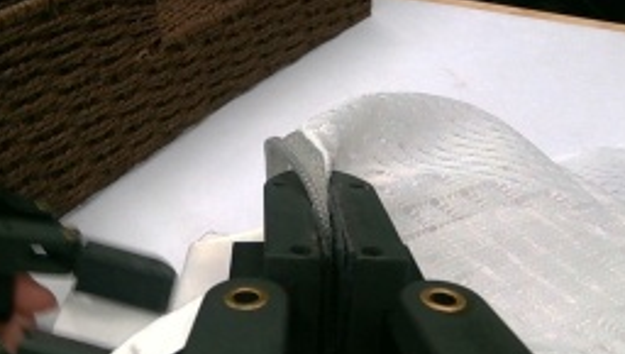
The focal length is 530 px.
the spot at 560,64 range from camera - 0.388m.
measured distance the spot at 589,179 to the spot at 560,64 - 0.142m.
the spot at 589,179 or the spot at 374,8 in front - The spot at 589,179.
3D dist the spot at 374,8 to the spot at 506,186 - 0.305m.
measured distance the spot at 518,208 to the spot at 606,242 - 0.044m.
